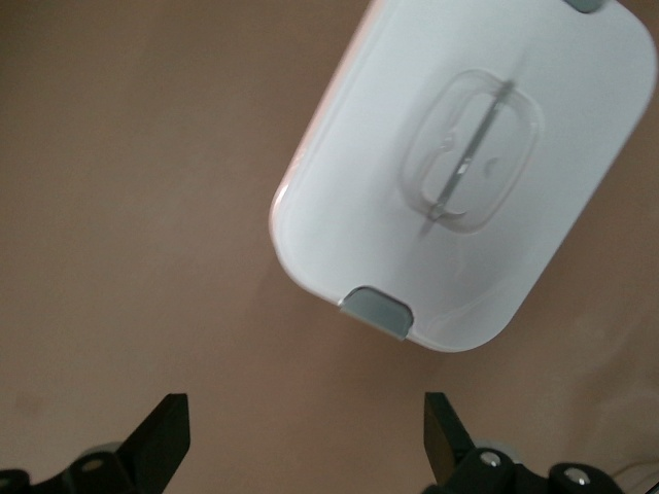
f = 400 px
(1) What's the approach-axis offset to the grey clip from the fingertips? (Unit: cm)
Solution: 17cm
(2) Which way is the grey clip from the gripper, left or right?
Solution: right
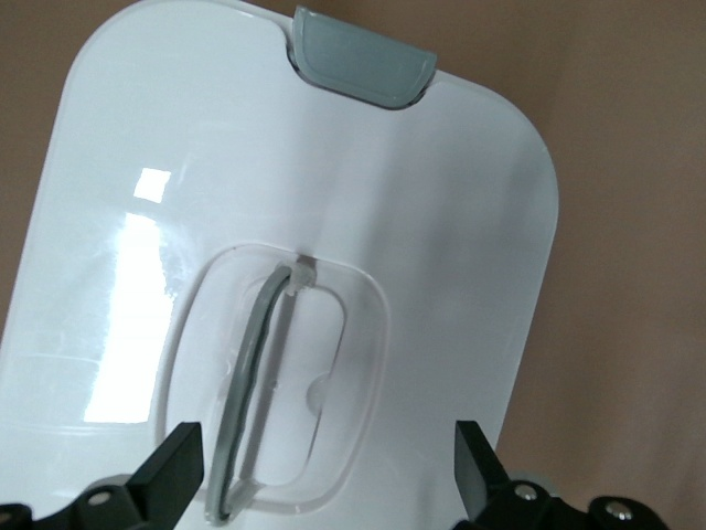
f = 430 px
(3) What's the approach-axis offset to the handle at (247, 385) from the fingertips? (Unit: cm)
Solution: 4cm
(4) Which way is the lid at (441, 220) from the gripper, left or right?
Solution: right
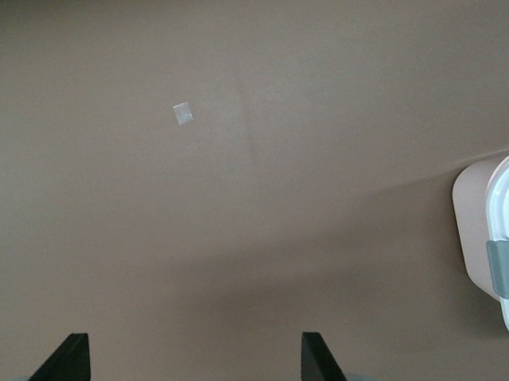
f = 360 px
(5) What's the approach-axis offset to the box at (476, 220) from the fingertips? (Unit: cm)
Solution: 26cm
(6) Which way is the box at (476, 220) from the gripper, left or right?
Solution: right
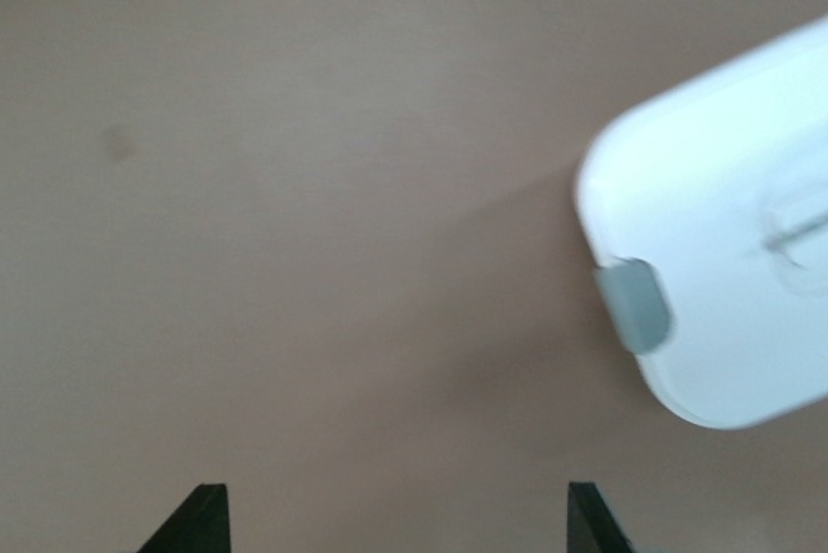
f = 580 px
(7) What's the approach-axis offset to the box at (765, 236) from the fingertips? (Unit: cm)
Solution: 21cm
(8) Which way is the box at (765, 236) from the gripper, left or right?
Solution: right
